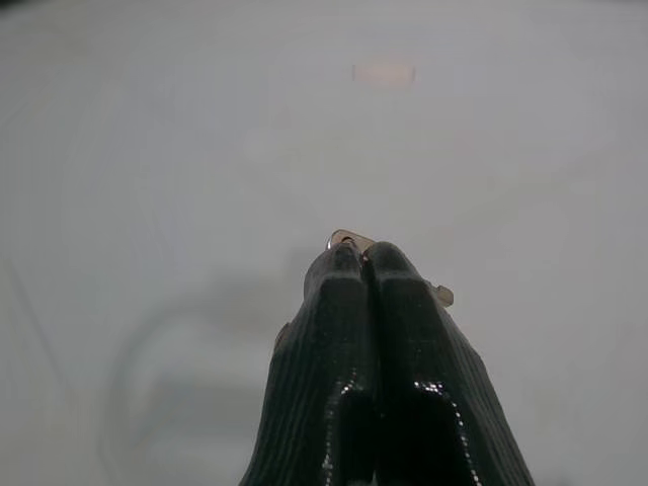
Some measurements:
(1) In this picture, how far from the camera is the spot at 329,147?
(A) 13.9 cm (B) 23.2 cm
Solution: (B)
(2) So how far away from us is the spot at 373,105 in this picture?
(A) 54.8 cm (B) 27.2 cm
Solution: (B)
(3) Not the pixel distance, the real one: how far is the spot at 20,361 from the spot at 33,374?
Solution: 0.7 cm
(4) Work out how far the spot at 33,374 is from the camera's viewpoint.
(A) 12.8 cm (B) 24.2 cm (C) 6.7 cm
Solution: (A)
(5) Depth estimate for the spot at 20,361, please.
(A) 19.3 cm (B) 13.0 cm
Solution: (B)
(6) The spot at 318,264 or the spot at 166,294: which one is nearer the camera?
(A) the spot at 318,264 (B) the spot at 166,294
Solution: (A)
(7) I'm wondering how far the spot at 318,264 is from the spot at 329,147.
(A) 14.8 cm (B) 52.0 cm (C) 34.2 cm (D) 22.5 cm
Solution: (A)
(8) Tell me the distance between the spot at 126,287 and the spot at 373,105.
(A) 36.0 cm (B) 19.1 cm
Solution: (B)
